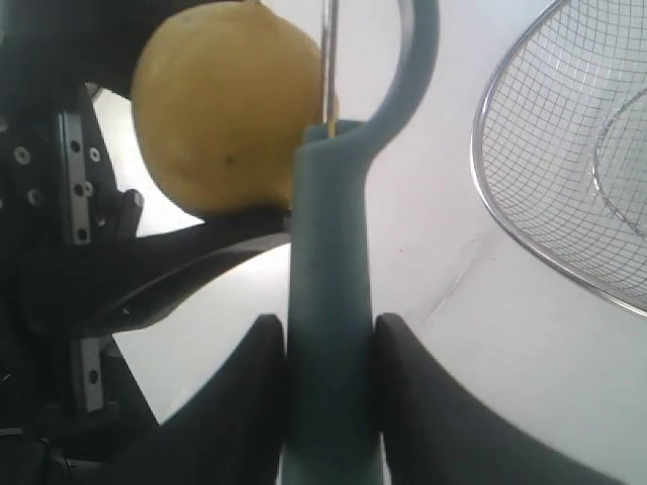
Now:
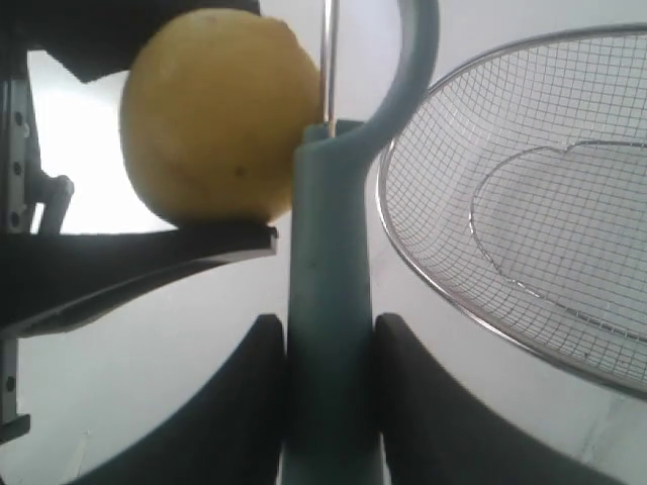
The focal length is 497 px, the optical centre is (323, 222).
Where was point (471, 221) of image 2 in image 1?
[595, 176]
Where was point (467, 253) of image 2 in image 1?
[593, 213]
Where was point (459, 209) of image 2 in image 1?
[580, 164]
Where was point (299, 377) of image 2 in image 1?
moved
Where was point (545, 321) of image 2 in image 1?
out of view
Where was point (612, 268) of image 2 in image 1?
out of view
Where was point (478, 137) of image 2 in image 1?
[595, 77]
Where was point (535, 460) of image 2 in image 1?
on the gripper
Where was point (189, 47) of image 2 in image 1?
[172, 48]
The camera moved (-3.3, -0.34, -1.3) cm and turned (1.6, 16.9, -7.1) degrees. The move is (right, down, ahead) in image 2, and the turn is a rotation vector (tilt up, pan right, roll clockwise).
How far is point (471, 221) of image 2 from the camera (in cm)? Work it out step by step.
In image 1: (595, 176)
Lens distortion: small
With the camera's turn undone = (595, 176) rotated by (-1.6, -16.9, 7.1) degrees = (429, 216)
Parallax in x = 429 - 471 = -42 px
Pixels from centre = 429 - 323 = 106 px
Depth = (focal length · move right - pixels from centre · move ahead) / parallax = (497 · (-3.3) - 106 · (-1.3)) / (-42) = (-1640.1 - (-137.8)) / (-42) = -1502.3 / (-42) = 35.8 cm
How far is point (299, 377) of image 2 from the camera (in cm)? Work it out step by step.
In image 1: it moved, so can't triangulate
Depth ≈ 10.1 cm
